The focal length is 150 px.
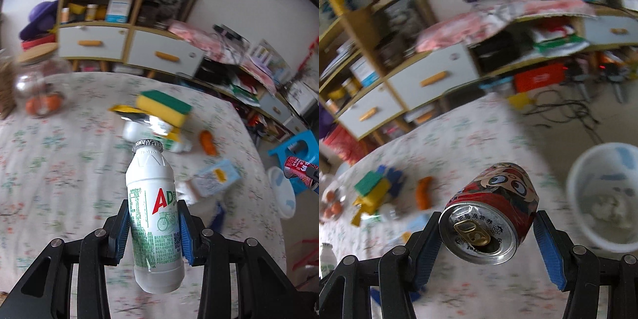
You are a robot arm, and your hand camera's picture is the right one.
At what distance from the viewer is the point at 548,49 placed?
0.617 meters

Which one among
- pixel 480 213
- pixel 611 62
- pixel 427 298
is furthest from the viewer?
pixel 611 62

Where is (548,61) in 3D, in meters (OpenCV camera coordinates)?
(0.358, -0.520, 0.739)

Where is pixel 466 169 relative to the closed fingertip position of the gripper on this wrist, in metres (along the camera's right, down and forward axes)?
(-0.032, -0.020, 0.202)

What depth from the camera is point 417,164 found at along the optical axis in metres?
0.389

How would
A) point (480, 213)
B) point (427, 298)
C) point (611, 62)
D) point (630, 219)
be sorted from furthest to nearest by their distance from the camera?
point (611, 62)
point (630, 219)
point (427, 298)
point (480, 213)

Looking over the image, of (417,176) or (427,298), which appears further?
(417,176)

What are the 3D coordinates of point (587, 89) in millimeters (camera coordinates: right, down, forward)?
(595, -392, 743)

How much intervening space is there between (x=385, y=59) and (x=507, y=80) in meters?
0.623

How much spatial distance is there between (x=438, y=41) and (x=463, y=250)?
0.798 meters

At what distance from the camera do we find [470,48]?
0.637 meters

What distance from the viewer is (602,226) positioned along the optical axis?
11.53 inches

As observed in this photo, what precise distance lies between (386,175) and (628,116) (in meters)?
0.992

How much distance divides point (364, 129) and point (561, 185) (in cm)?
104.1

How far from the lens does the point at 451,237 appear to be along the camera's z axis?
9.7cm

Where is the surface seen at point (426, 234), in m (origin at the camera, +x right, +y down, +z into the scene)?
(-0.029, 0.041, 0.084)

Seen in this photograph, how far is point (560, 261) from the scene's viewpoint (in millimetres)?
60

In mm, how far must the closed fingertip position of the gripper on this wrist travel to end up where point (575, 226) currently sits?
157

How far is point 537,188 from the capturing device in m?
0.256

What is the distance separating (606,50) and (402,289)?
1.156 metres

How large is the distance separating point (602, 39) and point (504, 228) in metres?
1.065

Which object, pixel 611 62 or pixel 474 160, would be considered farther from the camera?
pixel 611 62

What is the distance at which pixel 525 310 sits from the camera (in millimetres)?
158

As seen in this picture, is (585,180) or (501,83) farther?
(501,83)

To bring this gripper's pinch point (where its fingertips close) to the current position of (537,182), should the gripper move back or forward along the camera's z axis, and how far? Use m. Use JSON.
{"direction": "forward", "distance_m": 0.134}

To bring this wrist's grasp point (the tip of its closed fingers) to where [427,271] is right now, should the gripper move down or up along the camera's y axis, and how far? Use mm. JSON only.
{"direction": "down", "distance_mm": 19}

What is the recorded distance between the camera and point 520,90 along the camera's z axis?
0.844m
